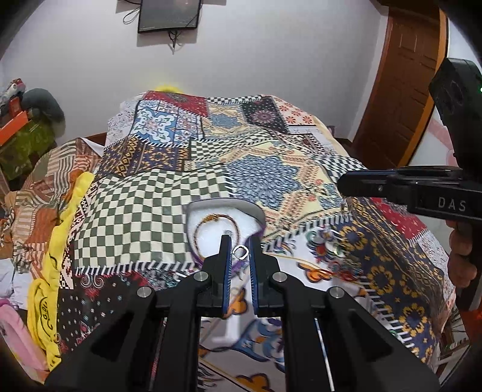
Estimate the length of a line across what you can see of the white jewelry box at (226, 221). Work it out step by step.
Real size ≈ 9.6 cm
Edge pixels: (186, 234), (262, 210)
Size in pixels = √((262 - 186)² + (234 - 210)²) = 80 px
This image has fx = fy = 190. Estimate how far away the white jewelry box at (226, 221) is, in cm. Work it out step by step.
Distance from the camera = focal length × real size / size in pixels = 190 × 9.6 / 80 = 22.8 cm
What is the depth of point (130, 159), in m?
0.333
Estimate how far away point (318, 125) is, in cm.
66.6
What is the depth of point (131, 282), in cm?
17.0
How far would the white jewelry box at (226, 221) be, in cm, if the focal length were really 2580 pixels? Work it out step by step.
Distance from the camera = focal length × real size / size in pixels = 2580 × 9.6 / 80 = 309.6 cm
